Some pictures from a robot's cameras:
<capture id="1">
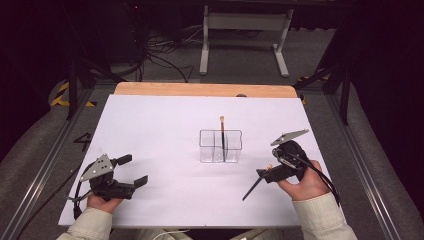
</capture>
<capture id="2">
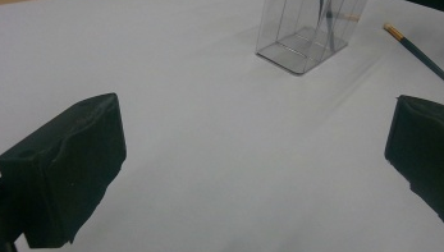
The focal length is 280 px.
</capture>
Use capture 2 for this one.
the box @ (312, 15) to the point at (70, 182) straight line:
24.2cm
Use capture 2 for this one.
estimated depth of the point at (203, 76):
25.3cm
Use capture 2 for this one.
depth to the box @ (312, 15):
24.4cm
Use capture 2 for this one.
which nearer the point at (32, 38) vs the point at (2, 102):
The point at (2, 102)
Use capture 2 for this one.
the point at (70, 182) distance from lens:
6.7cm
